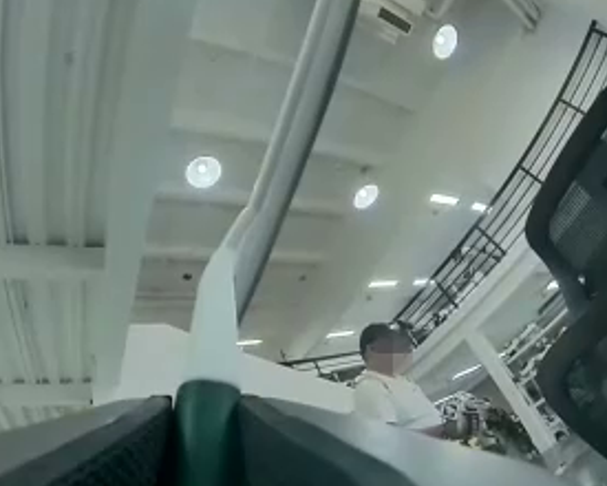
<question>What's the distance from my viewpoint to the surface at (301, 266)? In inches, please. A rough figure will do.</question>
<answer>about 294 in</answer>
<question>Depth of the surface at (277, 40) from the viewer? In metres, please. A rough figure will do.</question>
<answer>about 4.39 m</answer>
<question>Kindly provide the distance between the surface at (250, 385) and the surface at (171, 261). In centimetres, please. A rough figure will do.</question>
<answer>about 301 cm</answer>
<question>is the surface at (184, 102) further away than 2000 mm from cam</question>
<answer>yes</answer>
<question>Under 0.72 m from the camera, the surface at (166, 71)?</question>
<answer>no</answer>
